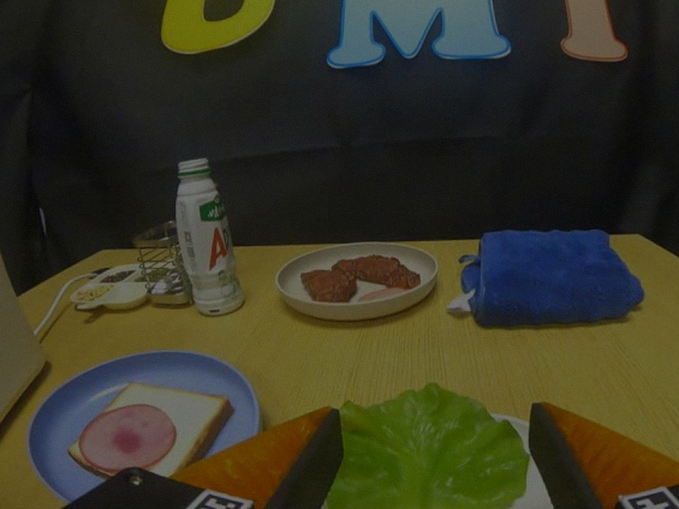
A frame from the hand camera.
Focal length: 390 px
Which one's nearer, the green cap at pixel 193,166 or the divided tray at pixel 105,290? The green cap
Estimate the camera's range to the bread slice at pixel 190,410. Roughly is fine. 274 mm
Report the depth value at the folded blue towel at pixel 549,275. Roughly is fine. 368 mm
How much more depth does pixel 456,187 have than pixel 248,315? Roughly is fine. 255 mm
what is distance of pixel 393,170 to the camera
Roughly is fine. 755 mm
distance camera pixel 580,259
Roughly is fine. 375 mm
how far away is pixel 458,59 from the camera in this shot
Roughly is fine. 666 mm
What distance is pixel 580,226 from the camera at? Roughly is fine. 722 mm
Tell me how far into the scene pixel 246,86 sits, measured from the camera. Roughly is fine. 749 mm
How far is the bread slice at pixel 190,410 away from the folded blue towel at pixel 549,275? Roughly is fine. 372 mm
